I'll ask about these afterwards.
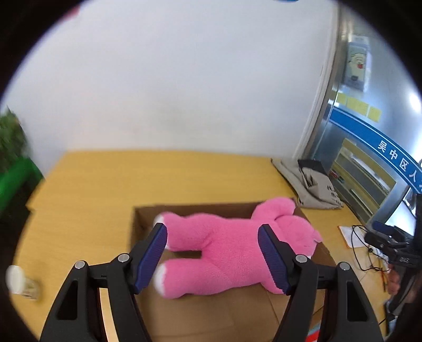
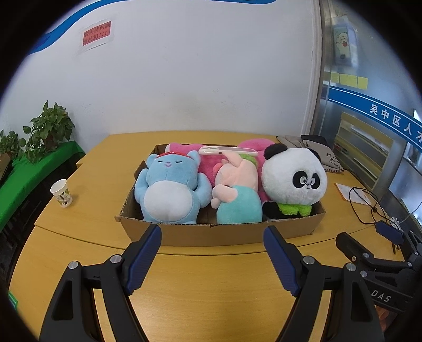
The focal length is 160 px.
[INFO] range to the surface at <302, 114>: 900 millimetres.
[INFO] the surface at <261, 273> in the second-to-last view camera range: 257 millimetres.
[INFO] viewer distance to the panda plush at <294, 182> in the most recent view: 292 millimetres.
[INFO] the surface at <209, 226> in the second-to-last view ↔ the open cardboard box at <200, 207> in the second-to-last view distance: 74 millimetres.
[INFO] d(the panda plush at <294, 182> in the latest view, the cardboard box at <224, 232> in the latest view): 170 millimetres.
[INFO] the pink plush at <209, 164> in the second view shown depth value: 411 millimetres.
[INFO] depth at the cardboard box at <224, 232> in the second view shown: 292 millimetres.
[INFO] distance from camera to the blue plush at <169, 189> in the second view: 307 millimetres.
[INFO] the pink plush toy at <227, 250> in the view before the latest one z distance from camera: 261 millimetres.
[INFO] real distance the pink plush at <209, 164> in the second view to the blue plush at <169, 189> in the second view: 141 millimetres.
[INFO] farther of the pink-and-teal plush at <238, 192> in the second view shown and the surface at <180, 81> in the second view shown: The surface at <180, 81> in the second view shown.
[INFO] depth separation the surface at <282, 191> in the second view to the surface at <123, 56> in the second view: 319 millimetres.
